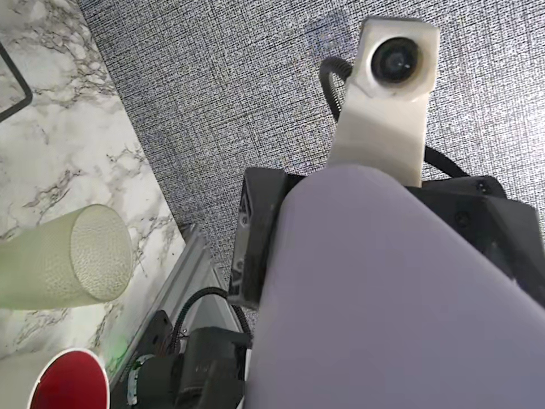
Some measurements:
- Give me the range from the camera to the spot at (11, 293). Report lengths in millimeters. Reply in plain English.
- The camera is 318 millimetres from the spot at (11, 293).
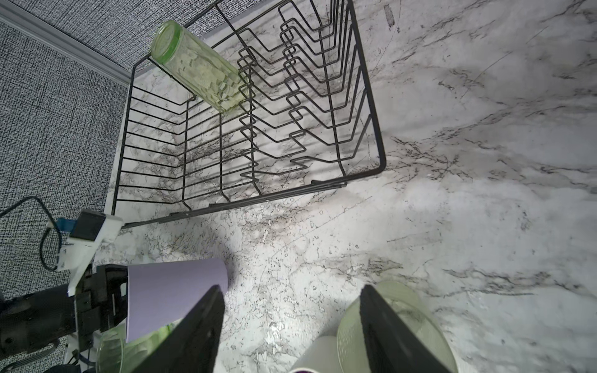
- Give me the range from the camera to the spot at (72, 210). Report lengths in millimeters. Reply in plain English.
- The camera is 635 millimetres from the spot at (72, 210).
